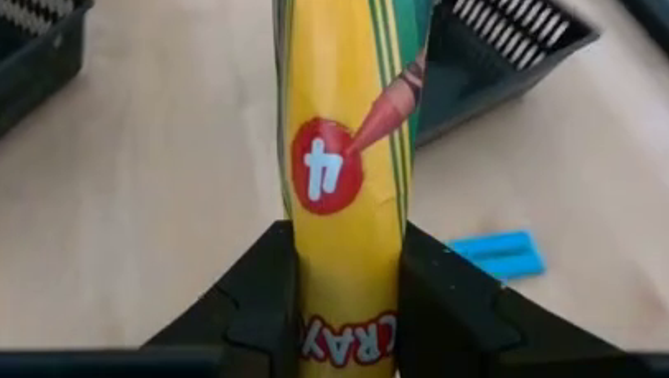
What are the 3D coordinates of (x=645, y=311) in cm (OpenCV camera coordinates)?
(15.3, 6.0, 28.4)

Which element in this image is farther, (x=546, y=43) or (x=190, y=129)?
(x=546, y=43)

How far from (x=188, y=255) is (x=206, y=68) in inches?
5.01

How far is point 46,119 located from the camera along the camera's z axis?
11.44 inches

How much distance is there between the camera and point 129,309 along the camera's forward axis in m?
0.244

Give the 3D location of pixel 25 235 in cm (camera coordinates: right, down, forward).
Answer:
(-15.3, 2.3, 25.3)

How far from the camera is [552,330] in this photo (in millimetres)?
67

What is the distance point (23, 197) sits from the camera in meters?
0.264

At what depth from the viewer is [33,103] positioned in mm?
281

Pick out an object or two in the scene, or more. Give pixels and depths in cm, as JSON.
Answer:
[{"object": "yellow crayon box", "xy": [345, 131], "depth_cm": 8.6}]

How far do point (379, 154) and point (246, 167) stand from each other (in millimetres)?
214

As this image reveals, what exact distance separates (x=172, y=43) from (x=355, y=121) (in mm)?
285

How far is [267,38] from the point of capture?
0.350 meters

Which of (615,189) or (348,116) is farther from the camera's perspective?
(615,189)

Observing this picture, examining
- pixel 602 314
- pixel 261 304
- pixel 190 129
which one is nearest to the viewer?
pixel 261 304

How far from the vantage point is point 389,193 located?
9.0 centimetres

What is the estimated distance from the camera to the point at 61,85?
11.68 inches

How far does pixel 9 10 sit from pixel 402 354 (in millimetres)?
335
